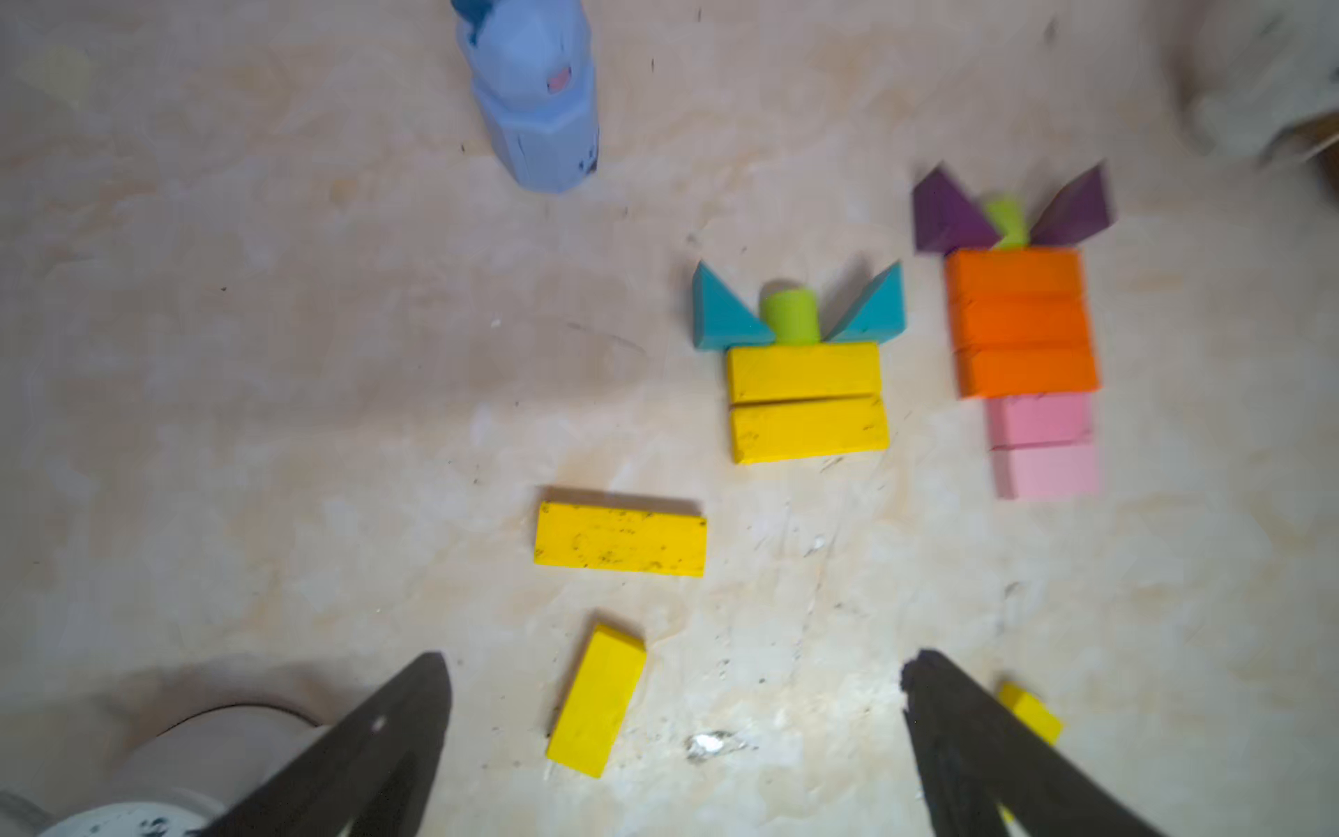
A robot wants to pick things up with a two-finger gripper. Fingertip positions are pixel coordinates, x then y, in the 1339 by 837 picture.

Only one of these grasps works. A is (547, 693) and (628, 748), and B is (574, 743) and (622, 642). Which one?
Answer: A

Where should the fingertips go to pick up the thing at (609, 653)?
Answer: [[553, 672], [643, 712]]

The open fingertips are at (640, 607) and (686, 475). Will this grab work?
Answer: Yes

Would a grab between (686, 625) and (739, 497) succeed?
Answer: No

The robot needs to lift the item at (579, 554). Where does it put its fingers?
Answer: [[617, 587], [628, 488]]

